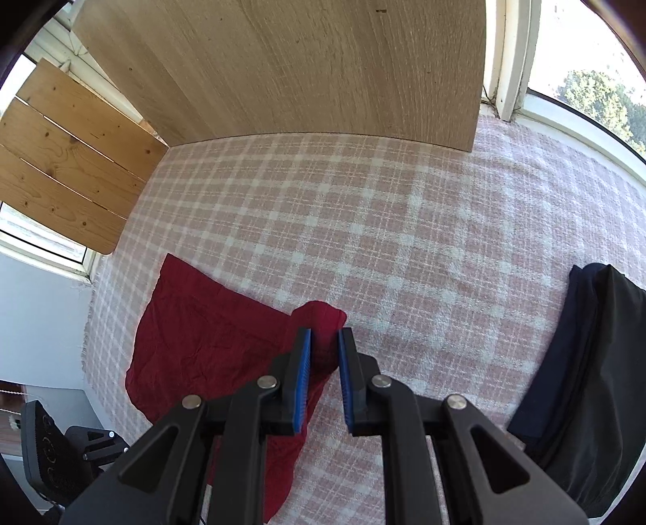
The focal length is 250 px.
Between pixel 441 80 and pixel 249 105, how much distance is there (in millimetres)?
218

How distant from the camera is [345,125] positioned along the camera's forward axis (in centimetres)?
23.3

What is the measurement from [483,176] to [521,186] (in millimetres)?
47

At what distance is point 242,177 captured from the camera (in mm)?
300

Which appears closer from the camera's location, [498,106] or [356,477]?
[356,477]

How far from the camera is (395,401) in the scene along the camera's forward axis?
0.066 meters

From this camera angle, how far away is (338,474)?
0.584 ft

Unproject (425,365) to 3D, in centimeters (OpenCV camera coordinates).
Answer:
(8.6, 8.1, 18.6)

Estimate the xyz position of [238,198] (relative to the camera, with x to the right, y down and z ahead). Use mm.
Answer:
(-108, -90, 292)

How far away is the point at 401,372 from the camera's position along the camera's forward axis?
19.1cm

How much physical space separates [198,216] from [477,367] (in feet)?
1.214

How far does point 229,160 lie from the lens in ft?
1.047

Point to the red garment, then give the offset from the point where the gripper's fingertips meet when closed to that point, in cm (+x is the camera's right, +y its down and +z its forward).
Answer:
(210, 343), offset (-12.5, 4.5, 11.7)

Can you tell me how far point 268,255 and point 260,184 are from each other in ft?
0.314

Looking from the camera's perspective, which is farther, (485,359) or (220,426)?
(485,359)

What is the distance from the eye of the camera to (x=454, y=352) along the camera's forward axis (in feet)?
0.596

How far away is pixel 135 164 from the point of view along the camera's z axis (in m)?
0.347

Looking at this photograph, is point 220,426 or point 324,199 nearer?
point 220,426
